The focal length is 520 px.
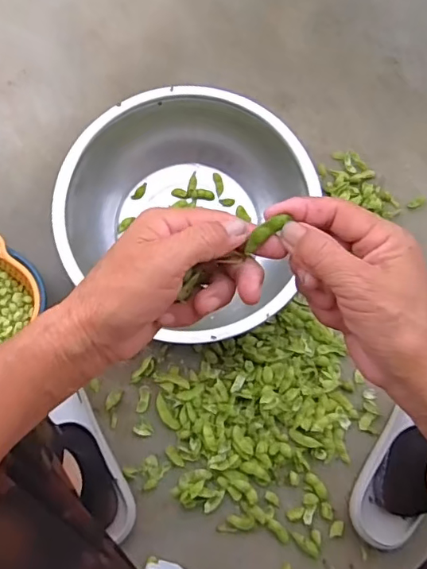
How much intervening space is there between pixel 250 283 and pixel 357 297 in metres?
0.063

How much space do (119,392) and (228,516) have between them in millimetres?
215

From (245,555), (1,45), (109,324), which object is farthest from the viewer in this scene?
(1,45)

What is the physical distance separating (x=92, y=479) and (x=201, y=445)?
158 millimetres

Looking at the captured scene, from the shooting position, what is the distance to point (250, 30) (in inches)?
34.53

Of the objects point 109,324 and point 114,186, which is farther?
point 114,186

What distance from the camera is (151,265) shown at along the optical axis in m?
0.286

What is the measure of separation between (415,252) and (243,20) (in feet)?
2.405

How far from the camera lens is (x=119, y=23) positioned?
0.868 meters

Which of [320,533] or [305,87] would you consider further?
[305,87]

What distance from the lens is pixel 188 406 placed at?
29.23 inches

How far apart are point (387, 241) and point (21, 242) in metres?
0.653

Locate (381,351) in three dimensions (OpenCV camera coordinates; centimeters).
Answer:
(9.3, 3.6, 29.9)

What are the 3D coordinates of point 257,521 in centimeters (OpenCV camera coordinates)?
(5.6, 30.7, 72.3)

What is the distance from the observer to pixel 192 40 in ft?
2.863

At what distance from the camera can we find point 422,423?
0.322 m

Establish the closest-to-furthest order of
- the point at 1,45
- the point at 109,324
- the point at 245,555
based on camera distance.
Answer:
the point at 109,324, the point at 245,555, the point at 1,45

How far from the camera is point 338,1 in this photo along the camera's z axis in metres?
0.877

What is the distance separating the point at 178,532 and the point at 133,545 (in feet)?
0.198

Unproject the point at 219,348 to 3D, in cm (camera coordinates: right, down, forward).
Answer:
(0.9, 8.8, 75.0)

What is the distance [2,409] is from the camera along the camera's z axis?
0.959ft

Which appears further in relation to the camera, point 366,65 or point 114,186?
point 366,65

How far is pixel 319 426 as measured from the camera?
2.407 ft
